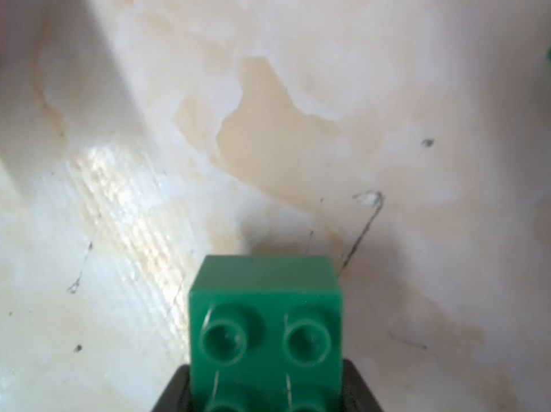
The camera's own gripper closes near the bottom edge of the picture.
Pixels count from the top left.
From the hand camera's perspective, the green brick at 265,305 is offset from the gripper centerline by 3 cm up.
